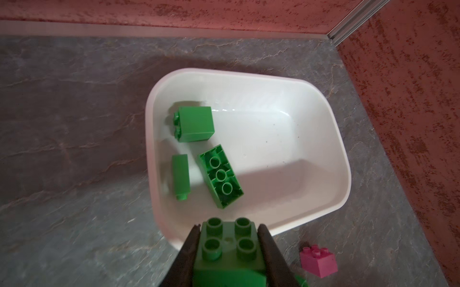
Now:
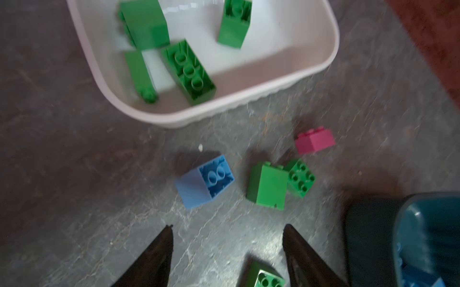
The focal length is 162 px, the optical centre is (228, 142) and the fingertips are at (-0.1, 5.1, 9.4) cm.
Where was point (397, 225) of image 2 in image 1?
out of view
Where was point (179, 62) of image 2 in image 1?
[213, 166]
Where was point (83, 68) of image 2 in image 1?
[123, 149]
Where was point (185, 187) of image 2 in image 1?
out of view
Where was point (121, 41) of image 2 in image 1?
[165, 130]
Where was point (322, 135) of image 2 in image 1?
[328, 262]
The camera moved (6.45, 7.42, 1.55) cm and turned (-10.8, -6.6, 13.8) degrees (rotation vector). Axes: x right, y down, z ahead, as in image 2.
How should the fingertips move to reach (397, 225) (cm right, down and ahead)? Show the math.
Match in image 1: out of view, so can't triangulate
Depth ≈ 15.5 cm
Right of the camera ≈ 16.3 cm
Down from the camera ≈ 7.5 cm
From the fingertips = (right, down, depth) − fingertips = (16.3, 7.5, 15.5) − (-0.1, 5.1, 9.4) = (16.4, 2.4, 6.1) cm
Between the fingers? no
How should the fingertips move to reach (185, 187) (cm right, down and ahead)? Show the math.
Match in image 1: out of view, so can't triangulate
Depth ≈ 16.3 cm
Right of the camera ≈ -4.3 cm
Down from the camera ≈ 4.2 cm
From the fingertips = (right, down, depth) − fingertips = (-4.3, 4.2, 16.3) − (-0.1, 5.1, 9.4) = (-4.2, -0.9, 6.9) cm
Between the fingers? no
